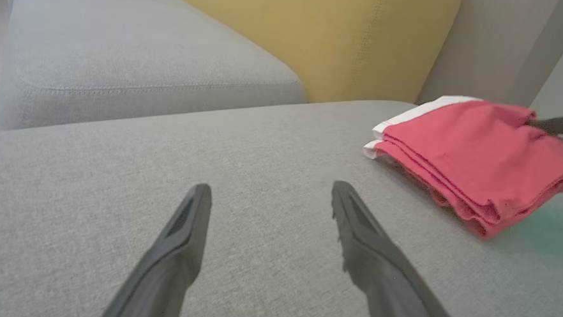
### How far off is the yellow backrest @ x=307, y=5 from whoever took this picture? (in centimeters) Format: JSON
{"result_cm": 74.5}

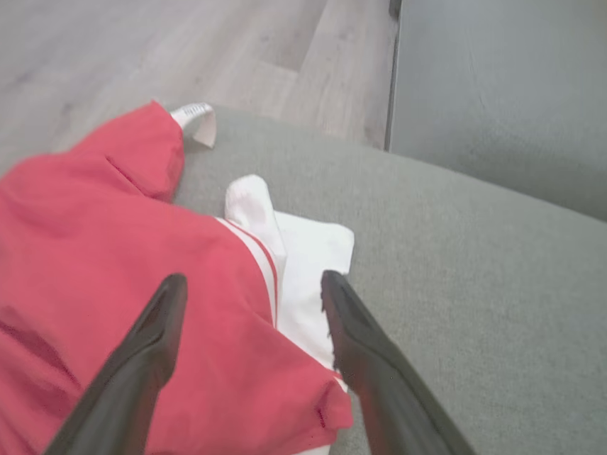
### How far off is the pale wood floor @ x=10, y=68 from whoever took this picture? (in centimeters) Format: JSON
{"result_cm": 82.7}

